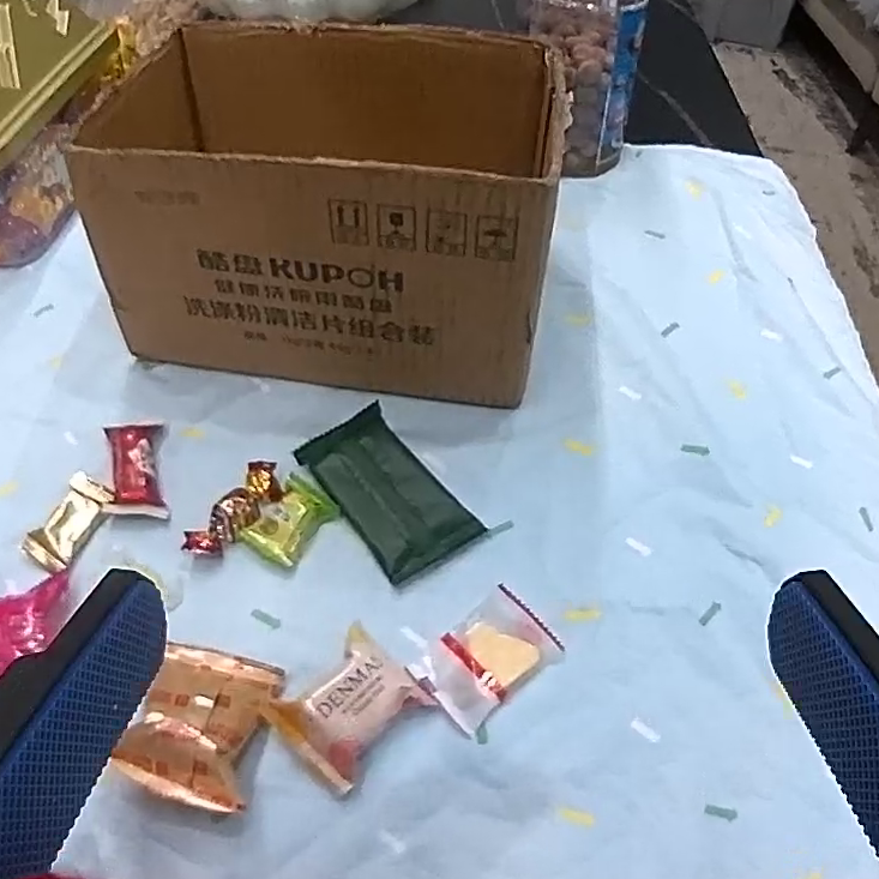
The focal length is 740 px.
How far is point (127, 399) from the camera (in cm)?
39.2
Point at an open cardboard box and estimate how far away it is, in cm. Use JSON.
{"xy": [325, 260], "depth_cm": 33.1}
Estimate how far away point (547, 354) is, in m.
0.427
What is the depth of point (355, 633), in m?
0.299
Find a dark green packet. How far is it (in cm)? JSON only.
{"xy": [386, 489], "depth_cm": 35.4}
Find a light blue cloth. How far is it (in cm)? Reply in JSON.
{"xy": [696, 489], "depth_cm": 36.9}
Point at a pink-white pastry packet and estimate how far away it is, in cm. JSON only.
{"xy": [348, 700], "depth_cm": 26.8}
